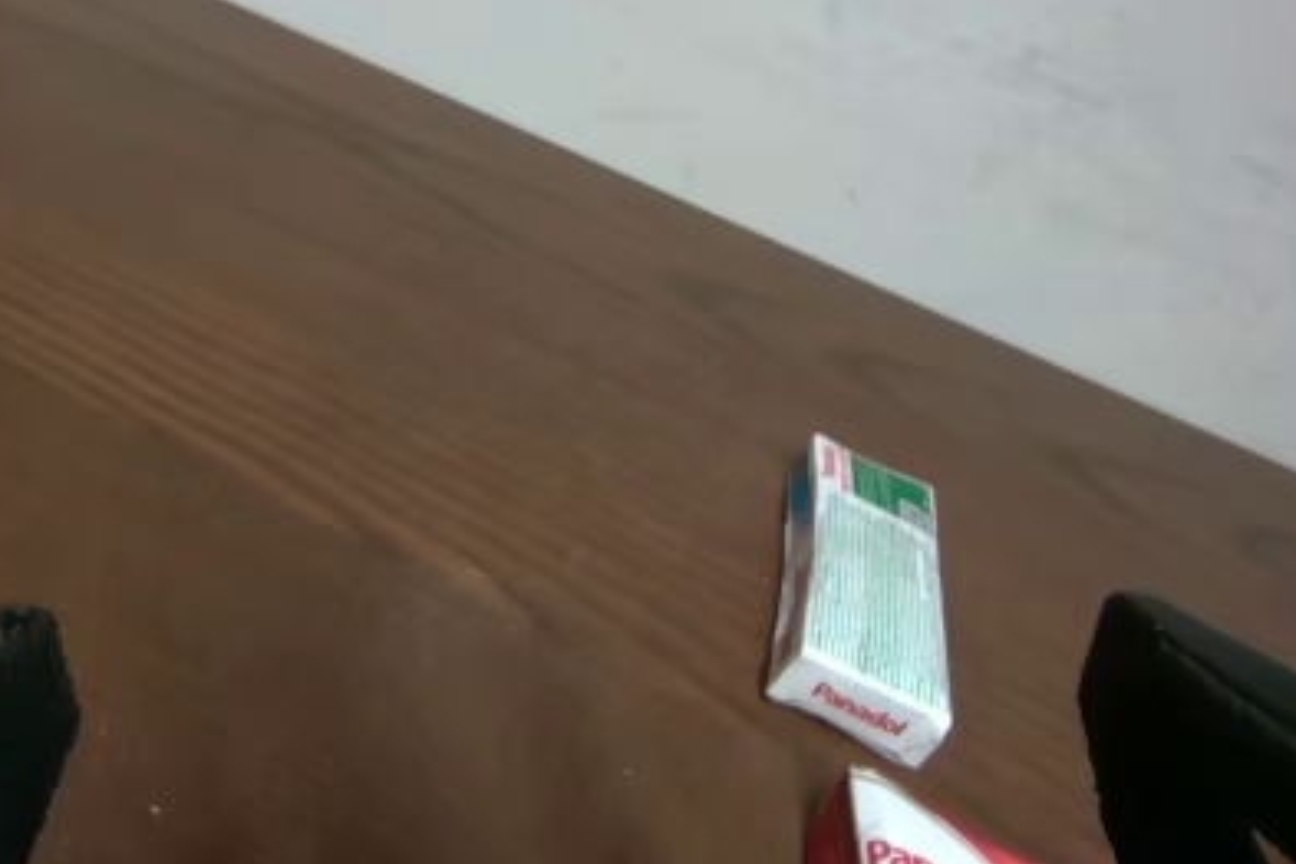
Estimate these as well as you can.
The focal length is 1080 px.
### To pick up the green-and-white box, how wide is it across, in inches? Number only.
2.0

### Where along the depth axis is the green-and-white box, counting from the camera, in inches? Number only.
12.9

